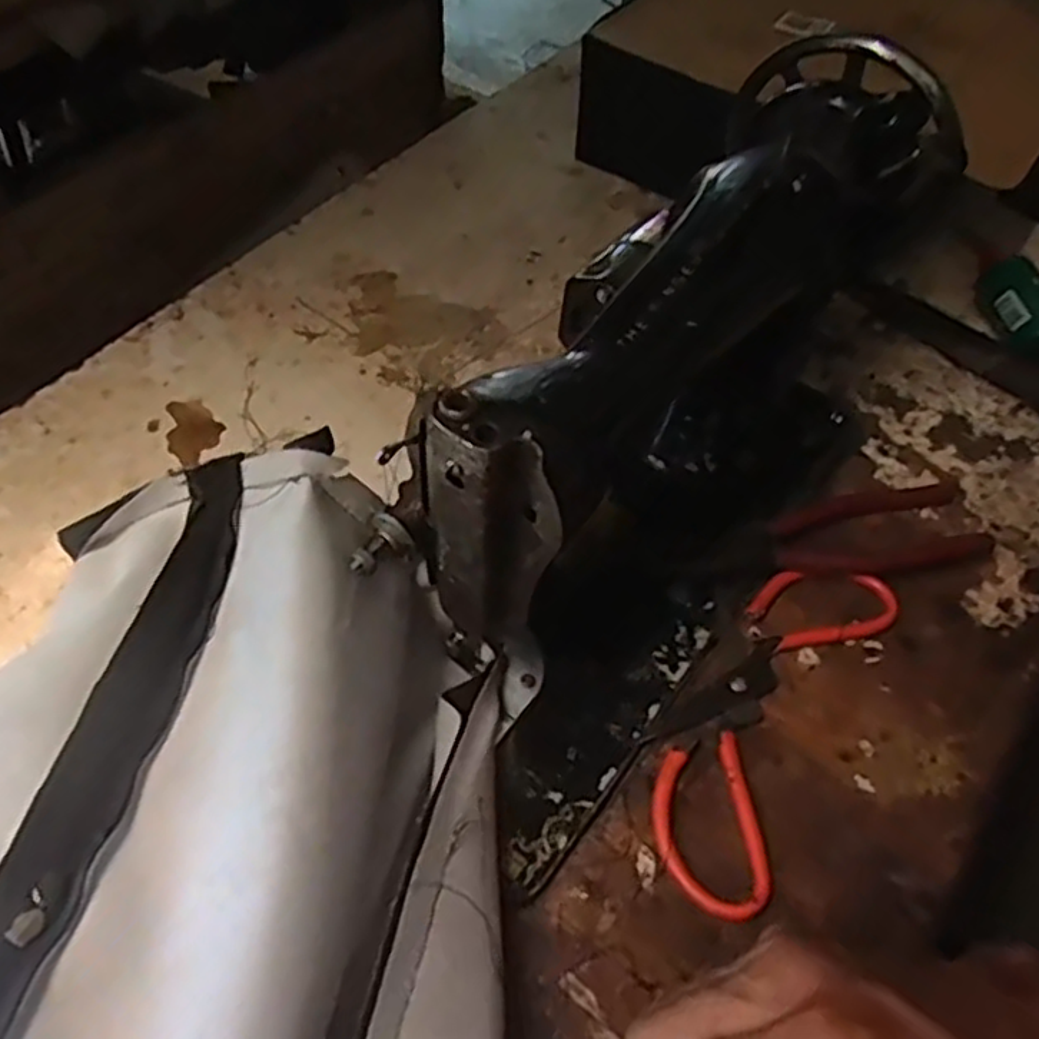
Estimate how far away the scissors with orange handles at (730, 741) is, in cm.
44.4
